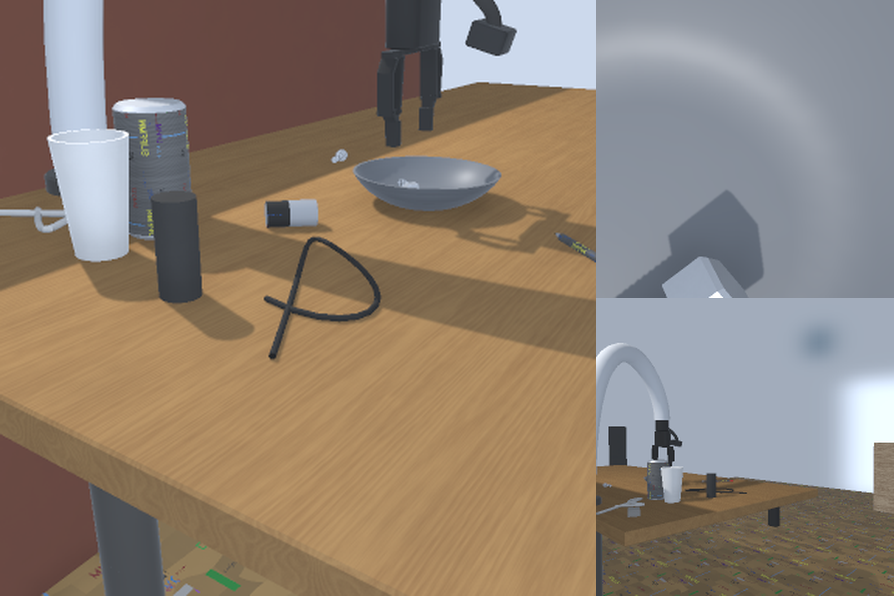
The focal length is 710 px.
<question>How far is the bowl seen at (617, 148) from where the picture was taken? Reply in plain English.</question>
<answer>The depth at the bowl seen at (617, 148) is 15.6 cm.</answer>
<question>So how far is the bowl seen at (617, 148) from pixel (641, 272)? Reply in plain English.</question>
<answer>Going straight from the bowl seen at (617, 148) to pixel (641, 272) covers 3.0 cm.</answer>
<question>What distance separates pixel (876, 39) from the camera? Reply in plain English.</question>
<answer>Pixel (876, 39) sits 14.1 cm from the camera.</answer>
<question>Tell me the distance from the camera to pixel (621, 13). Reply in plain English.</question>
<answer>The depth at pixel (621, 13) is 14.6 cm.</answer>
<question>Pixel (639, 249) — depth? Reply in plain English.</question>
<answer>Along the camera's viewing axis, pixel (639, 249) is 16.2 cm out.</answer>
